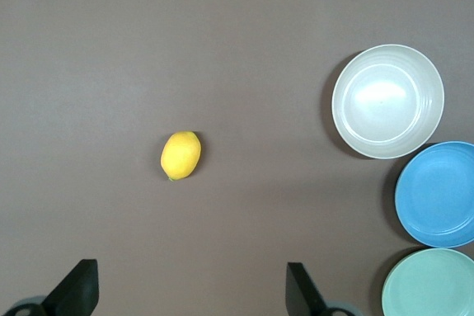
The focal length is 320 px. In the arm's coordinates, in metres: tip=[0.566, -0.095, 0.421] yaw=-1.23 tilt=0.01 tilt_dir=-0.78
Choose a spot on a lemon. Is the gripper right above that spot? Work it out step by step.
Lemon: pixel (181, 151)
Going straight down, the gripper lands at: (205, 171)
Error right in the picture ≈ -0.037 m
Error up in the picture ≈ 0.042 m
Picture right, in the arm's axes = (cos(yaw), sin(yaw)) = (cos(-1.23), sin(-1.23)) = (0.334, -0.942)
Picture up, in the arm's axes = (-sin(yaw), cos(yaw)) = (0.942, 0.334)
Move = error right · picture right + error up · picture up = -0.037 · (0.334, -0.942) + 0.042 · (0.942, 0.334) = (0.027, 0.049) m
New position = tip + move = (0.566, -0.095) + (0.027, 0.049) = (0.593, -0.046) m
Distance to move = √(0.027² + 0.049²) = 0.056 m
Lined up (within 0.02 m)? 0.056 ≥ 0.02, so no
